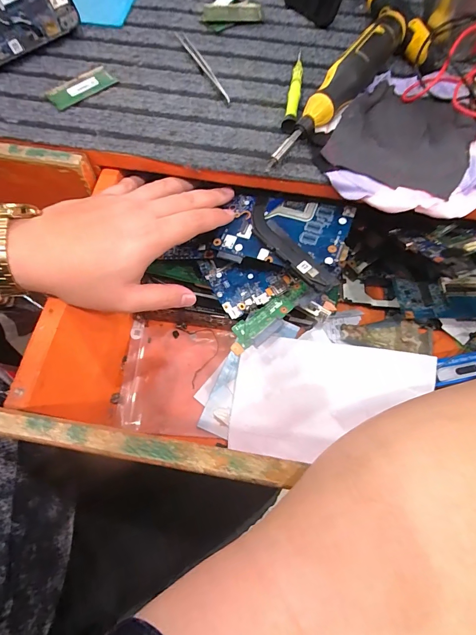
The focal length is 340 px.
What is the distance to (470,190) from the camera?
299 millimetres

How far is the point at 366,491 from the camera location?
0.498 ft

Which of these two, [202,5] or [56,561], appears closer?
[56,561]

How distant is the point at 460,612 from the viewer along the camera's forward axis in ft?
0.391

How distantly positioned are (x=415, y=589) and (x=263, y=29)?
516 millimetres

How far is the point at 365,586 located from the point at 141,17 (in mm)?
566

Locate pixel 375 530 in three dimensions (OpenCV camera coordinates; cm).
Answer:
(5.6, 8.7, 14.0)

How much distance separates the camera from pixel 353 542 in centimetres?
13.9

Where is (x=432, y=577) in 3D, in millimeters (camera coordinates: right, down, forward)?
(72, 96, 127)

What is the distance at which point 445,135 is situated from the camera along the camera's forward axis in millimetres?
318

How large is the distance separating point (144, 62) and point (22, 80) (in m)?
0.131

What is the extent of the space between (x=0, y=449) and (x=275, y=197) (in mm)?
322

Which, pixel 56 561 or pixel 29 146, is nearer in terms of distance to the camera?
pixel 56 561

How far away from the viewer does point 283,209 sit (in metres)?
0.342

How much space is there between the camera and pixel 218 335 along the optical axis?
0.446 meters

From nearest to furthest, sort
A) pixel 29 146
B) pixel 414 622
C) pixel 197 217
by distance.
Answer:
pixel 414 622 → pixel 197 217 → pixel 29 146

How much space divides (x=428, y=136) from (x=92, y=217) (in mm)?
308

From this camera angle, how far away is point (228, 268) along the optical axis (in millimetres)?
366

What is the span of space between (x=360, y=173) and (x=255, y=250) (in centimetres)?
11.4

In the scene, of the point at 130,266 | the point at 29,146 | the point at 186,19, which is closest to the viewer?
the point at 130,266

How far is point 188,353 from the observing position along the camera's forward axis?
0.437 metres

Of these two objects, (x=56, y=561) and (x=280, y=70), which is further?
(x=280, y=70)

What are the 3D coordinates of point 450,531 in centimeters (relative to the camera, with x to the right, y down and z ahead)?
(8.3, 8.4, 13.4)
